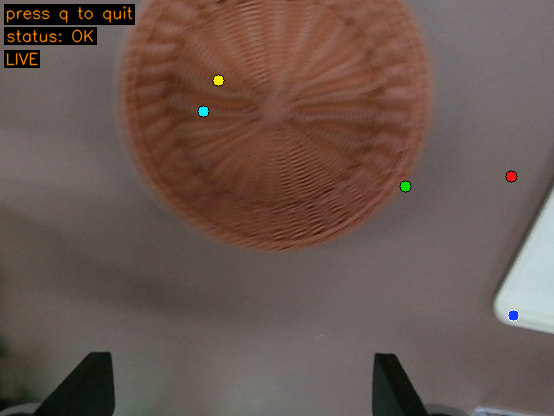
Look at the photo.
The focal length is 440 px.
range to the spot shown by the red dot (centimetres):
48.8
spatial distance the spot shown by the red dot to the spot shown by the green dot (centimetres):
11.7
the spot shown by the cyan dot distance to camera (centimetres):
46.8
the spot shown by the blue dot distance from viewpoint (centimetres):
55.5
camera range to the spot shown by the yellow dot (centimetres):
45.5
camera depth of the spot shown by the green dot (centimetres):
49.7
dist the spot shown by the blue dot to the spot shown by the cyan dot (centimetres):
45.7
